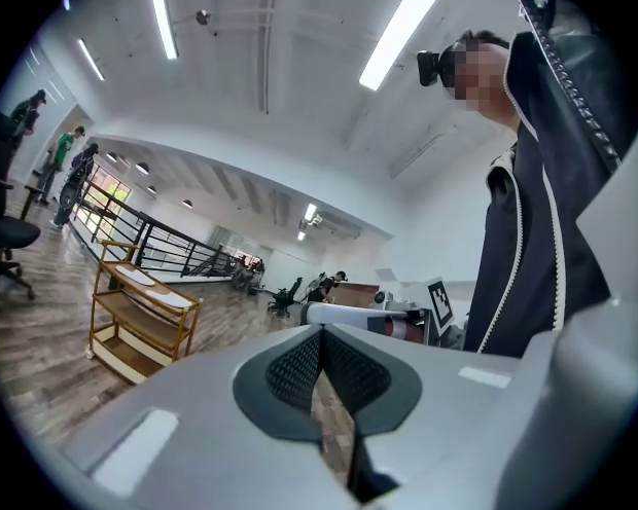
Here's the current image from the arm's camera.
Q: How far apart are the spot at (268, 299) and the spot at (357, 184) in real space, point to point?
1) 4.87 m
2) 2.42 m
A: 1)
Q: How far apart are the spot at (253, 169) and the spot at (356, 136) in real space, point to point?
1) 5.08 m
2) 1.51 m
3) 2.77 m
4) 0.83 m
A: 2)
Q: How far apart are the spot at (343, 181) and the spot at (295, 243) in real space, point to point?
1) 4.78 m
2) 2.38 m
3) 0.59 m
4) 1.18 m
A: 1)
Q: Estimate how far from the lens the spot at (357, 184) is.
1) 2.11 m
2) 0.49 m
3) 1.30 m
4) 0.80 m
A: 1)
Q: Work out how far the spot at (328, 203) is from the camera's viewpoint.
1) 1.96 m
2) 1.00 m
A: 1)
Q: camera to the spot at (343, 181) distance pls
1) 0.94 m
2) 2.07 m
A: 2)
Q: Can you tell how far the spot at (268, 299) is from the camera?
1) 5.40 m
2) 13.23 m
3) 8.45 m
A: 1)
